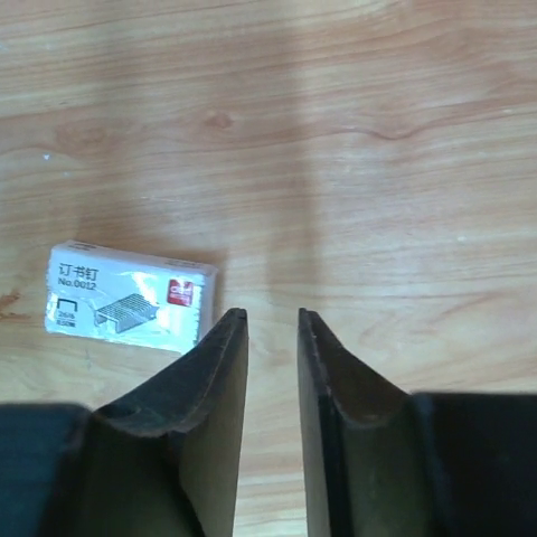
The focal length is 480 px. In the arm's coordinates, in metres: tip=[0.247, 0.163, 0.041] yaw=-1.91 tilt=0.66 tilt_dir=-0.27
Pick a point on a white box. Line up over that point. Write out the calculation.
White box: pixel (128, 297)
Spot straight below the gripper: (262, 295)
Offset right in the picture ≈ -0.043 m
Offset up in the picture ≈ 0.005 m
Picture right, in the arm's axes = (cos(yaw), sin(yaw)) = (cos(-1.91), sin(-1.91)) = (-0.333, -0.943)
Picture up, in the arm's axes = (-sin(yaw), cos(yaw)) = (0.943, -0.333)
Move = offset right × picture right + offset up × picture up = -0.043 × (-0.333, -0.943) + 0.005 × (0.943, -0.333) = (0.019, 0.039) m
Goal = tip + move = (0.247, 0.163) + (0.019, 0.039) = (0.266, 0.202) m
Distance to move = √(0.019² + 0.039²) = 0.043 m
Lined up before moving (within 0.02 m)? 0.043 ≥ 0.02, so no
